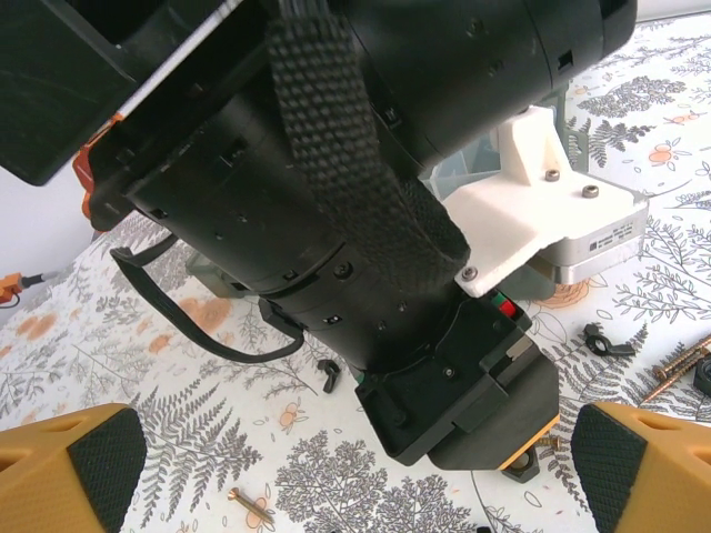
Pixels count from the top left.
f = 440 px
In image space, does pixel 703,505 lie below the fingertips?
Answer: Yes
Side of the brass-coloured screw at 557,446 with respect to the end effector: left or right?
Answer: right
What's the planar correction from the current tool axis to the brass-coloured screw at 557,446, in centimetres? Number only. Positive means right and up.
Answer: (9.7, -10.1)
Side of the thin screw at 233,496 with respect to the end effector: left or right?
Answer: left
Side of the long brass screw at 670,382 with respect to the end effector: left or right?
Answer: right
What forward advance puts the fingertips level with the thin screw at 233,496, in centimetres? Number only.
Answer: 10.5
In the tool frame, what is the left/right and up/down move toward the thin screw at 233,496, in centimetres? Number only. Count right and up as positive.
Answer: (-7.5, -17.0)
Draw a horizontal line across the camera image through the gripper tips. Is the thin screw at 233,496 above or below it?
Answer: Below
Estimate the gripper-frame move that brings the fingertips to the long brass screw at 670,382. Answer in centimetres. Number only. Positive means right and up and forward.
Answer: (14.9, -7.0, 9.2)
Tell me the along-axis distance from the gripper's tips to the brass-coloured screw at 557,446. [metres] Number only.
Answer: 0.082
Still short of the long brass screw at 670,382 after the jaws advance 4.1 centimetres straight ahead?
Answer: Yes
